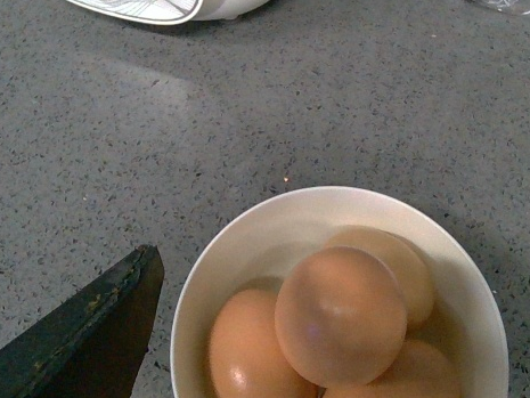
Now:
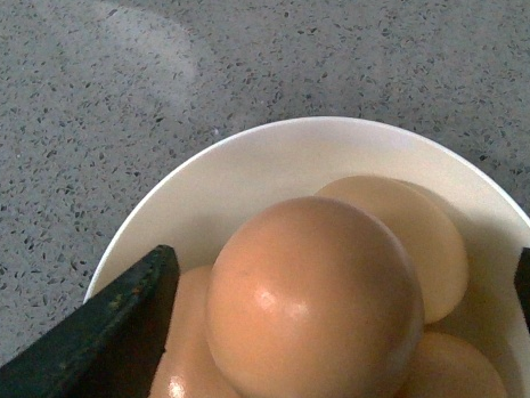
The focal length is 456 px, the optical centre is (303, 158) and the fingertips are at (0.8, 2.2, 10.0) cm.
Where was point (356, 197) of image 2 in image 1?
[363, 245]
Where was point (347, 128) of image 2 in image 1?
[352, 194]
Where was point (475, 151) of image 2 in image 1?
[441, 209]
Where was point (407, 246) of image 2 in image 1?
[397, 277]
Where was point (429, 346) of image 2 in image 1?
[408, 346]
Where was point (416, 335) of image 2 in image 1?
[403, 331]
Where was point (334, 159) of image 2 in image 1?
[342, 215]
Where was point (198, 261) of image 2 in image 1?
[238, 289]
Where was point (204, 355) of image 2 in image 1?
[253, 351]
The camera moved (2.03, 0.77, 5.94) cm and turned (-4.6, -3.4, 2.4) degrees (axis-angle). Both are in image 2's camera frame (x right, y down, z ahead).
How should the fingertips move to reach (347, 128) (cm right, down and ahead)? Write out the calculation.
In image 1: (352, 194)
Lens distortion: small
With the camera's turn undone = (352, 194) rotated by (4.6, 3.4, -2.4) degrees = (380, 155)
Disparity in x = 380 - 347 = 33 px
Pixels from centre = 380 - 303 = 77 px
Depth = (focal length * move right - pixels from centre * move ahead) / disparity = (456 * 2.03 - 77 * 5.94) / 33 = (925.68 - 457.38) / 33 = 468.3 / 33 = 14.2 cm
Right of the camera = (x - centre x) * depth / focal length = (347 - 303) * 14.2 / 456 = 1.4 cm
Down from the camera = (y - centre y) * depth / focal length = (128 - 158) * 14.2 / 456 = -0.9 cm
Offset = (right, down, depth) - fingertips = (1.4, -0.9, 14.2) - (0.8, 2.2, 10.0) = (0.6, -3.1, 4.2) cm
Between the fingers? no
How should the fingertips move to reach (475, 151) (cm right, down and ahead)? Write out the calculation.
In image 1: (441, 209)
Lens distortion: small, but the shift is too small to rely on once the turn is undone
Depth ~ 18.3 cm
Right of the camera = (x - centre x) * depth / focal length = (475 - 303) * 18.3 / 456 = 6.9 cm
Down from the camera = (y - centre y) * depth / focal length = (151 - 158) * 18.3 / 456 = -0.3 cm
Offset = (right, down, depth) - fingertips = (6.9, -0.3, 18.3) - (0.8, 2.2, 10.0) = (6.1, -2.5, 8.3) cm
Between the fingers? no
